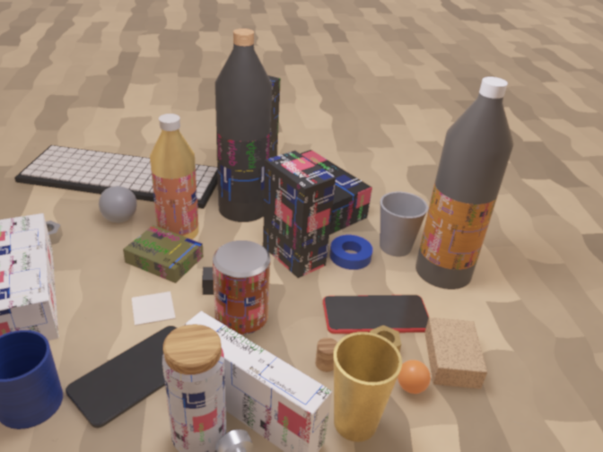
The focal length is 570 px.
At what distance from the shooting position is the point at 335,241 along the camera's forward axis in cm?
91.3

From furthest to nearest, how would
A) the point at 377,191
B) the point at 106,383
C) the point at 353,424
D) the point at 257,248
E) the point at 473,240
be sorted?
the point at 377,191, the point at 473,240, the point at 257,248, the point at 106,383, the point at 353,424

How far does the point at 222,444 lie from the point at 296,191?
34.7 cm

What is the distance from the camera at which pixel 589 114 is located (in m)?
1.442

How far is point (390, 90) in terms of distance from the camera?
149.7 centimetres

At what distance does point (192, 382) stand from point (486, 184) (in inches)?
18.13

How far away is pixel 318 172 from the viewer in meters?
0.804

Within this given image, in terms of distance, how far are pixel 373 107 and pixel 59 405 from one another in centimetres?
101.2

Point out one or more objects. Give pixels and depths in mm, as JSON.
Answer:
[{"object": "cup", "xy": [398, 227], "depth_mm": 879}, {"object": "bottle", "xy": [242, 131], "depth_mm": 872}, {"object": "box", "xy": [163, 253], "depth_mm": 847}]

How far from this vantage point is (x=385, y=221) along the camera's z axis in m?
0.889

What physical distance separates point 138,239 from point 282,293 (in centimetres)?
24.0

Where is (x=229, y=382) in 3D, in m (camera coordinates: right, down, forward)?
(-0.080, 0.174, 0.628)

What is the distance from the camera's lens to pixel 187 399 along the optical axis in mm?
550

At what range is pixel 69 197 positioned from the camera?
1.001m

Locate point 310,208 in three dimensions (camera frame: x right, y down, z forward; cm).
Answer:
(1.2, -2.5, 79.6)

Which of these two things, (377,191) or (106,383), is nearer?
(106,383)

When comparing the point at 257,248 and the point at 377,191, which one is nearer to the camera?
the point at 257,248

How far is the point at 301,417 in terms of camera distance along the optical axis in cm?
57.3
